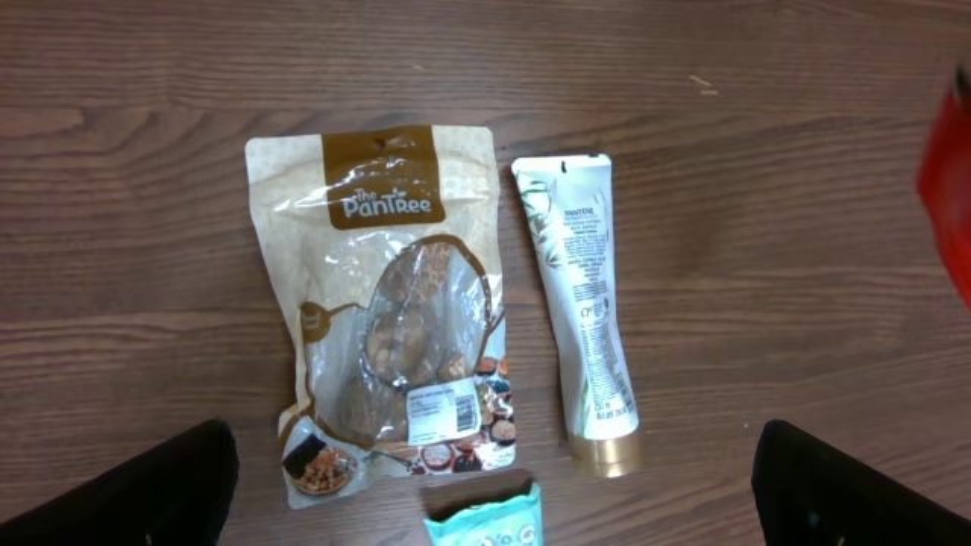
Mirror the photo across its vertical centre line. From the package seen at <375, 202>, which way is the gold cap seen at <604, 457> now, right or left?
Left.
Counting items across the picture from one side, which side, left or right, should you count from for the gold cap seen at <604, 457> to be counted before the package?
Right.
